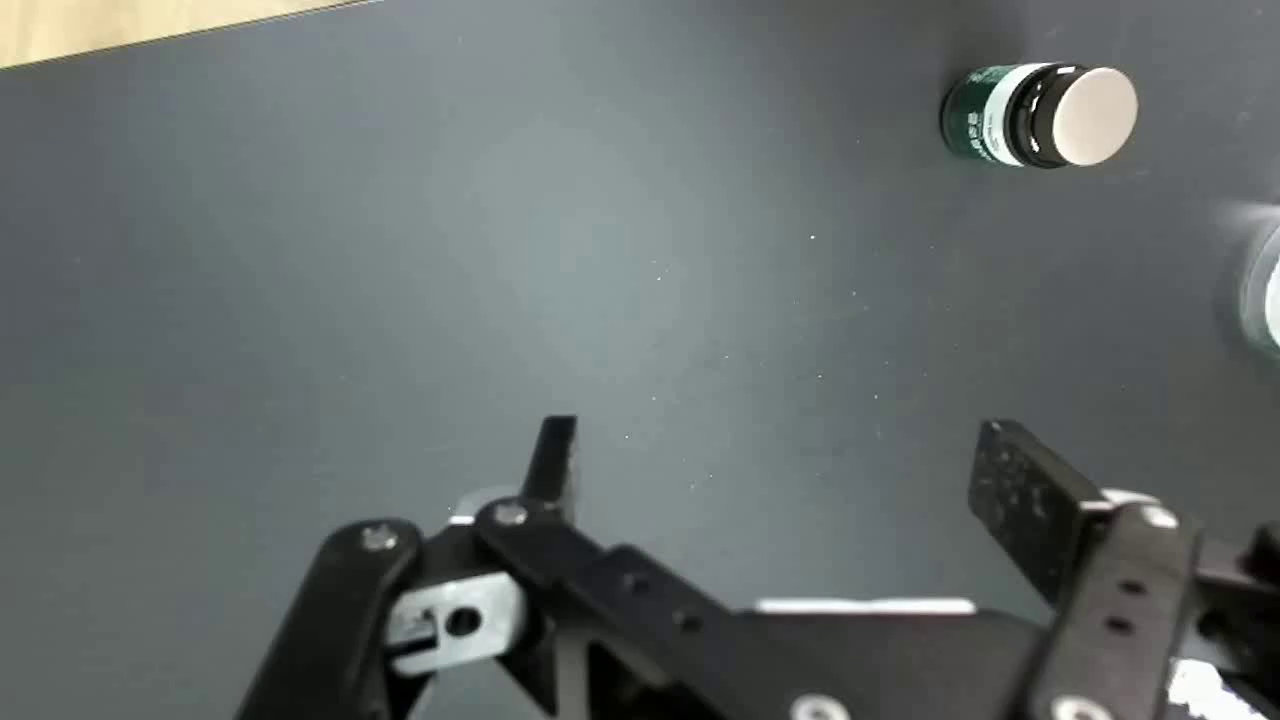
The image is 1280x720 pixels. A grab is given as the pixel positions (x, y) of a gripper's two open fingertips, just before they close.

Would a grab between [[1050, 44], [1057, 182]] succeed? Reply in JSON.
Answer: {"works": true}

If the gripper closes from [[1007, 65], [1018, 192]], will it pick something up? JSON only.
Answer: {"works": false, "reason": "slips"}

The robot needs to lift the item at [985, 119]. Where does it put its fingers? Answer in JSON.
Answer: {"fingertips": [[1042, 183], [1071, 45]]}

